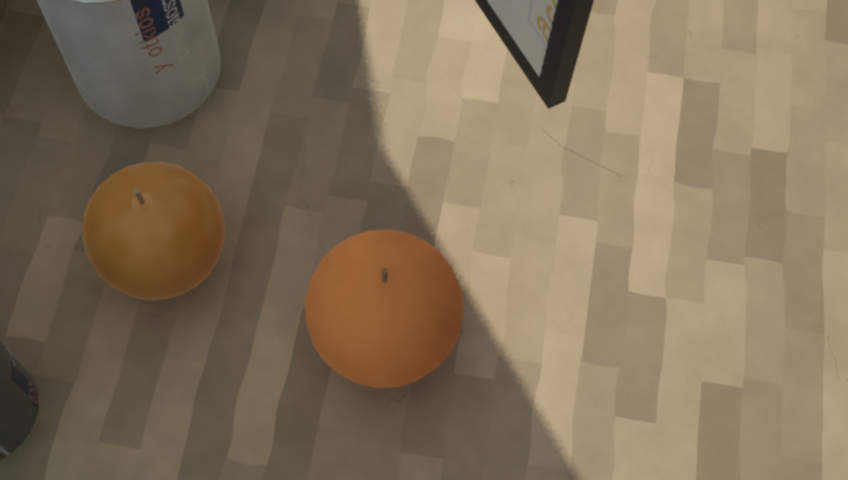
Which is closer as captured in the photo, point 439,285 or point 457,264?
point 439,285

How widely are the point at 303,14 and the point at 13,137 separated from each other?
16.2 cm

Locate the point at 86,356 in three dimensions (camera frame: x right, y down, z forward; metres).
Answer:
(-0.155, 0.054, 0.499)

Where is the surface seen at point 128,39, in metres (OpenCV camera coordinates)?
(-0.130, -0.088, 0.479)

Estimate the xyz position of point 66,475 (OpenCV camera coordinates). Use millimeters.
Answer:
(-157, 103, 476)

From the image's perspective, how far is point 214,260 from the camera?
0.491m

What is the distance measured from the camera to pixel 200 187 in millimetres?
486

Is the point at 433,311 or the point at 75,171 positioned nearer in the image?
the point at 433,311

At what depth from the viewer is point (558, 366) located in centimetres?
50.5

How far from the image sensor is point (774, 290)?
525 millimetres

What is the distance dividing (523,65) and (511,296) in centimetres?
12.9

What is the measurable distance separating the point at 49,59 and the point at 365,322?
24.5 cm

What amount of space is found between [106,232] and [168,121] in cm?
9.6

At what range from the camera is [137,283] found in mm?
474

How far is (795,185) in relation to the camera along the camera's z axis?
0.549 metres

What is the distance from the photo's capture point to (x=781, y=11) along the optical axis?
59.5 cm

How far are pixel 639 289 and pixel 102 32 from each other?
273 millimetres

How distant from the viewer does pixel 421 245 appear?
0.468 meters

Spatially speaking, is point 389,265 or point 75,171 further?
point 75,171

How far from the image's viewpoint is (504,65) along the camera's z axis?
1.883 ft

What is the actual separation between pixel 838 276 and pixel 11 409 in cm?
38.5
